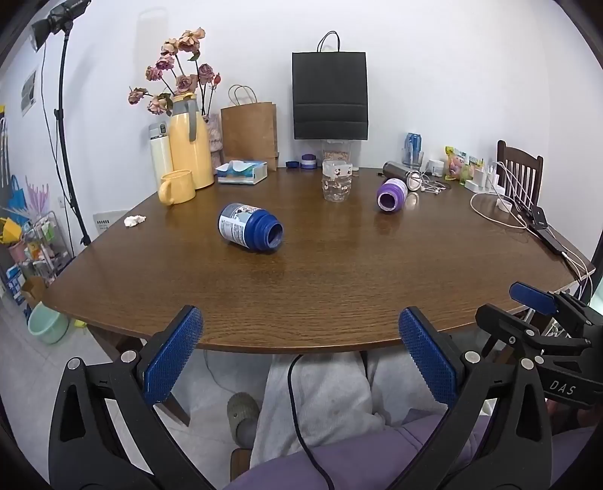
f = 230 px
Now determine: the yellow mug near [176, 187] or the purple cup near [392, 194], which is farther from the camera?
the yellow mug
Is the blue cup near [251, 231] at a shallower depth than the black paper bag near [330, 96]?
yes
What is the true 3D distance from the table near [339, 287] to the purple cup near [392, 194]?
26 cm
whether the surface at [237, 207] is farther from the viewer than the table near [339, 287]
yes
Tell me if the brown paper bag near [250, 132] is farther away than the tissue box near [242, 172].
yes
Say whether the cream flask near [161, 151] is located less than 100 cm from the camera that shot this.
yes
